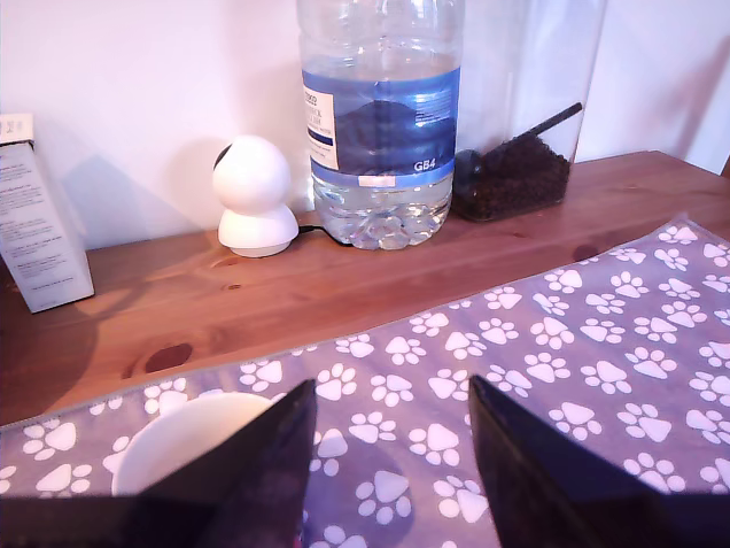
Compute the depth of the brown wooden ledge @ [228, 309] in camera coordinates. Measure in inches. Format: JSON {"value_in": 18.5}
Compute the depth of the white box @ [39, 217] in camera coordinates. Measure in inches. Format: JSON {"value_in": 16.5}
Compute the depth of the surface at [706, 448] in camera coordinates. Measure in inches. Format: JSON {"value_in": 12.8}
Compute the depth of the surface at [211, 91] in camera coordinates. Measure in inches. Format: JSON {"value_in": 20.5}
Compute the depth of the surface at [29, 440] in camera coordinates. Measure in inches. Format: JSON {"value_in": 13.6}
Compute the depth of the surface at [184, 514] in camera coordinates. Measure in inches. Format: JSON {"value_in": 2.6}
